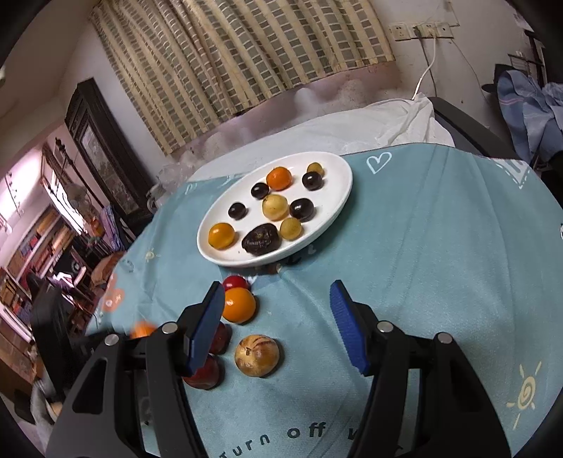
> For this photo, is the tan fruit near (257, 355) or the spot at (105, 247) closer to the camera?
the tan fruit near (257, 355)
> Give a pixel on a small orange, and its distance along the optical axis in cm.
(239, 304), 20.7 cm
> Range to the teal cloth near (422, 264)?
15.3 cm
> What is the depth value of the spot at (259, 269)?
26.5 cm
